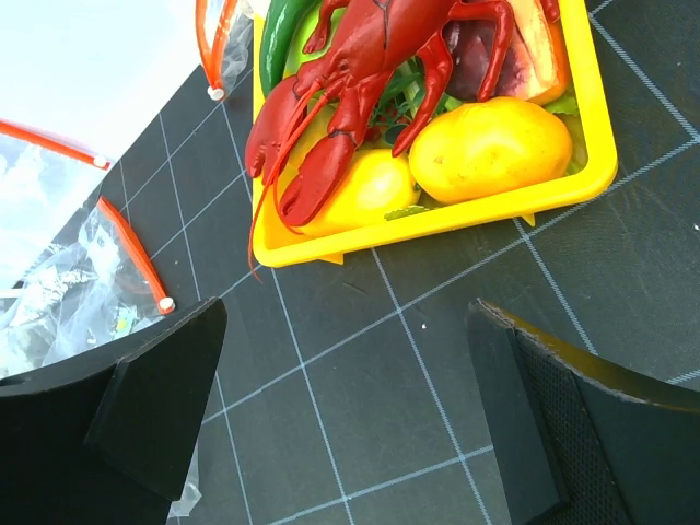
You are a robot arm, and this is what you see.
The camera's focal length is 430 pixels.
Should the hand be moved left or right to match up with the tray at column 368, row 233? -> Right.
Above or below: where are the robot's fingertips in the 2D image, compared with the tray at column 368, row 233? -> Below.
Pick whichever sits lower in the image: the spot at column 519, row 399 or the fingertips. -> The spot at column 519, row 399.
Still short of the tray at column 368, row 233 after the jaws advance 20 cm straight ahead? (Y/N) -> N.
